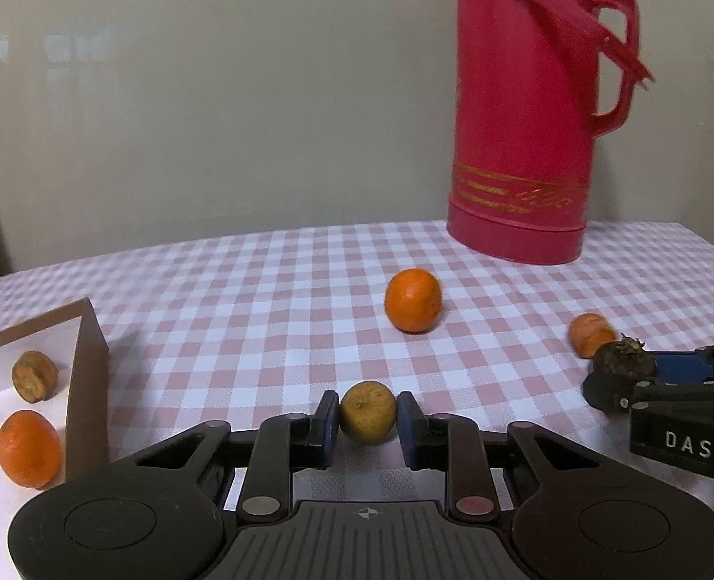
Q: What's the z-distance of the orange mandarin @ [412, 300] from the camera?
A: Around 21.2 cm.
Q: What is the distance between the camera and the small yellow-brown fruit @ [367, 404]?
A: Around 12.7 cm.
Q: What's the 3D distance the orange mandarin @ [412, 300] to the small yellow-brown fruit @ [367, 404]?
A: Around 9.6 cm.
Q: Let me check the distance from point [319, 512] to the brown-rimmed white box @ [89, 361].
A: Around 18.0 cm.
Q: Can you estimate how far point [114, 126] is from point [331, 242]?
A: Around 31.6 cm.
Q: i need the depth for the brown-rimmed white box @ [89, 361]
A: Around 16.3 cm.
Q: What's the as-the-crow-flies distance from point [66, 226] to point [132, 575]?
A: Around 53.8 cm.
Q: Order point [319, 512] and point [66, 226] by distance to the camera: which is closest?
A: Point [319, 512].
